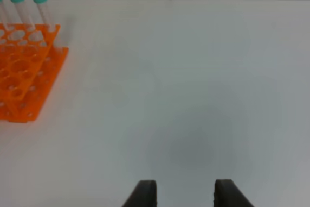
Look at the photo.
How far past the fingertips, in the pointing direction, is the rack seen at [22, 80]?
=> 0.318m
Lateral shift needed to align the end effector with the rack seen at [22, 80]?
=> 0.199m to the left
